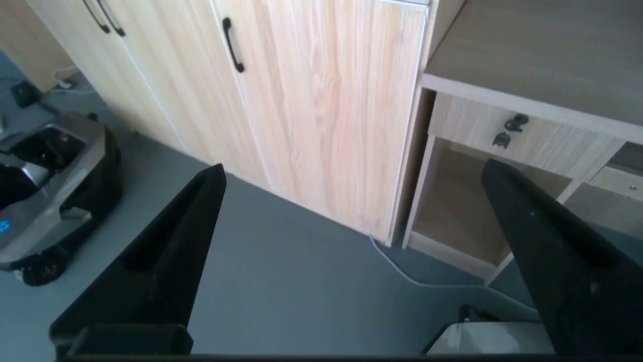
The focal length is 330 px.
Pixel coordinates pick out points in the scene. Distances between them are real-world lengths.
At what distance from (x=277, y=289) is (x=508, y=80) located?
2.829 ft

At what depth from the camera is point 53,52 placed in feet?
5.537

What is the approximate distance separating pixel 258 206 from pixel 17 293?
85.9 centimetres

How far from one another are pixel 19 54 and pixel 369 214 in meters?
1.868

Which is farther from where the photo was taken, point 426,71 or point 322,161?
point 322,161

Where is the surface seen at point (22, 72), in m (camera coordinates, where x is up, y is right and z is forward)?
(0.579, -1.504, 1.652)

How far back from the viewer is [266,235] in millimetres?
1195

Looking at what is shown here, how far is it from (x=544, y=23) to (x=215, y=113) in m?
0.817

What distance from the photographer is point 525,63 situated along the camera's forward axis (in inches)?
21.96

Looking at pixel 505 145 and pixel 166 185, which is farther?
pixel 166 185

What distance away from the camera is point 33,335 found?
1.035m

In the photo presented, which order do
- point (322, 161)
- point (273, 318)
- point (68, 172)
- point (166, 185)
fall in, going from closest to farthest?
1. point (322, 161)
2. point (273, 318)
3. point (68, 172)
4. point (166, 185)

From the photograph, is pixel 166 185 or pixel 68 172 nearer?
pixel 68 172

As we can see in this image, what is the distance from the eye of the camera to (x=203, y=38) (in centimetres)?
75.5

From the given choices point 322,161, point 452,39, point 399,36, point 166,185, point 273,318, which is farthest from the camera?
point 166,185

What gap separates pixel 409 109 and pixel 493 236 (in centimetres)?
57.8

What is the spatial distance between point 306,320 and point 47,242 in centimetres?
89.0

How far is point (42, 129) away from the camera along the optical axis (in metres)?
1.209

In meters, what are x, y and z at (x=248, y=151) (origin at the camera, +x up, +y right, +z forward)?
(0.113, -0.228, 1.037)

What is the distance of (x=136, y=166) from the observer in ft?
4.759

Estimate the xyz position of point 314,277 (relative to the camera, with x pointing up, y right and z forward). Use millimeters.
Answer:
(-295, -21, 1090)

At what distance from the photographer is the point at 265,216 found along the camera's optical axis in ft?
4.093

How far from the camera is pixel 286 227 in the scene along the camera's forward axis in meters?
1.211
